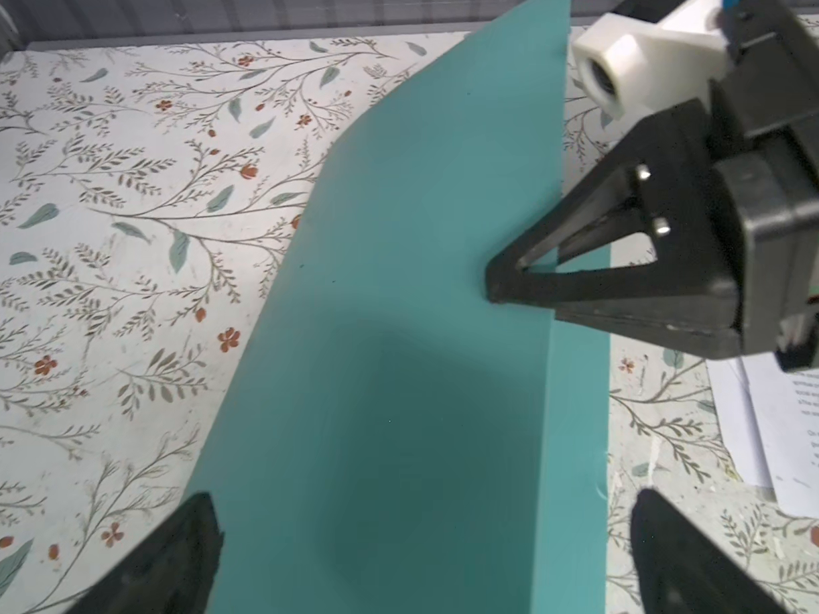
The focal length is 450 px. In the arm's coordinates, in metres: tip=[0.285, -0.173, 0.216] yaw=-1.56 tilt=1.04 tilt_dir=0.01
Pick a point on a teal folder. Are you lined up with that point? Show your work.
Teal folder: at (401, 469)
Where the gripper would land, going straight down: (418, 537)
Offset right in the image ≈ -0.006 m
Offset up in the image ≈ 0.019 m
Image right, in the arm's axes = (cos(yaw), sin(yaw)) = (cos(-1.56), sin(-1.56)) = (0.011, -1.000)
Image up, in the arm's axes = (-sin(yaw), cos(yaw)) = (1.000, 0.011)
Move = offset right * image right + offset up * image up = -0.006 * (0.011, -1.000) + 0.019 * (1.000, 0.011) = (0.019, 0.006) m
Goal = tip + move = (0.285, -0.173) + (0.019, 0.006) = (0.304, -0.167) m
Distance to move = sqrt(0.019^2 + 0.006^2) = 0.01992 m
Lined up (within 0.02 m)? 0.01992 < 0.02, so yes
